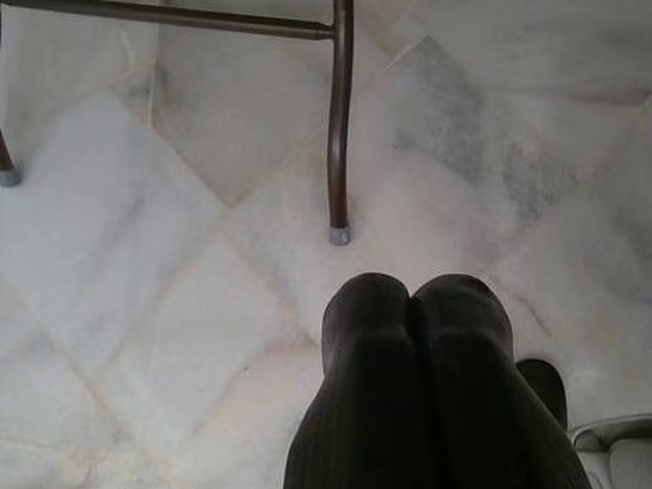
Q1. Estimate depth: the spot at (468, 135). Use centimeters. Tell me briefly.
A1. 66.2 centimetres.

Q2. Please identify which of the spot at (139, 45) and the spot at (430, 160) is nearest the camera. Tell me briefly.
A2. The spot at (430, 160) sits closer.

Q3. From this vantage point, how far off is the spot at (490, 0) (centimeters)? Tell me briefly.
A3. Depth: 68.9 centimetres.

Q4. The spot at (513, 228) is how far from the camera (centimeters)? Tell me briefly.
A4. That's 63.4 centimetres.

